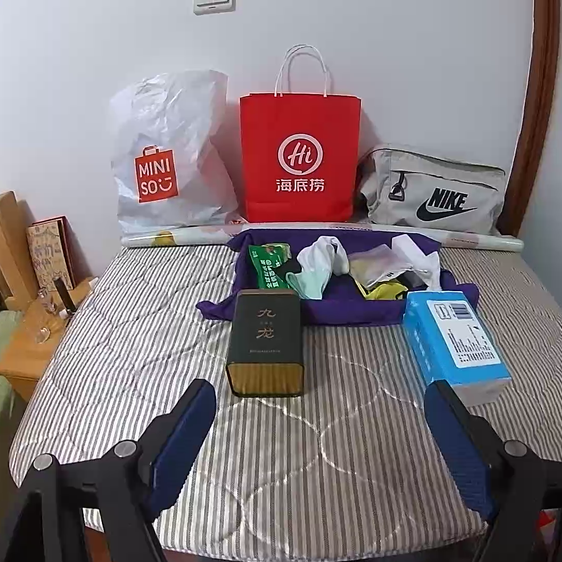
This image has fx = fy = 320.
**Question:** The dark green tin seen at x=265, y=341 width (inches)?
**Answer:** Maybe 3.1 inches.

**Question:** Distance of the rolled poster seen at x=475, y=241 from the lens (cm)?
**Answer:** Roughly 62.5 centimetres from the viewpoint.

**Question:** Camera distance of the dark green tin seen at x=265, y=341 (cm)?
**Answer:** 32.4 centimetres from the camera.

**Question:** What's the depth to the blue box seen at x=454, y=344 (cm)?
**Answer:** 34.0 centimetres from the camera.

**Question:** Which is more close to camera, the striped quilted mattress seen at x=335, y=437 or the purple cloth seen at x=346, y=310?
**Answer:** Going with the striped quilted mattress.

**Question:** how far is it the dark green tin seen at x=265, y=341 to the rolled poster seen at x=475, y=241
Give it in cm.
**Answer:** Around 52.3 centimetres, point to point.

